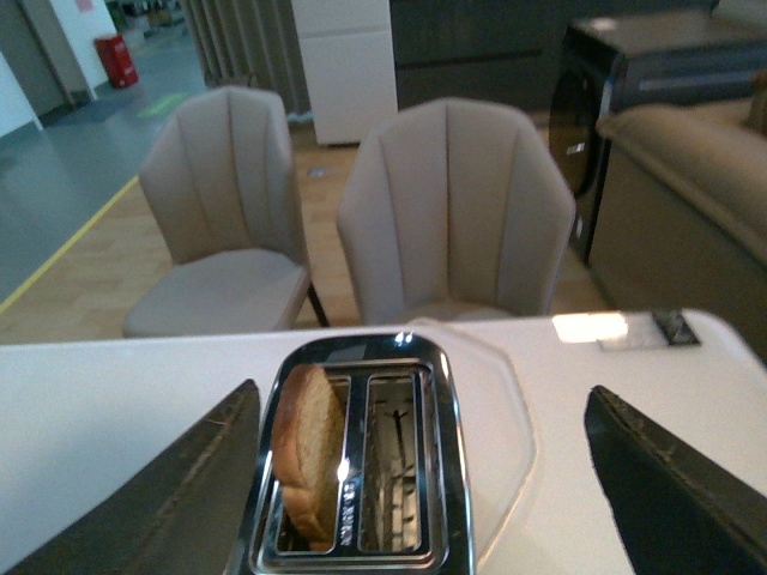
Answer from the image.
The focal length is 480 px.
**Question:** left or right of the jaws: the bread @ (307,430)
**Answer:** left

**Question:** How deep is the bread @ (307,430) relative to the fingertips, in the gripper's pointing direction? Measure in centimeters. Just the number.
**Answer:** 16.1

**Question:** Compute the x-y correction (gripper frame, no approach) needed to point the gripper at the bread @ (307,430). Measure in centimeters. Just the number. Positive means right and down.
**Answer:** (-6.1, 17.7)

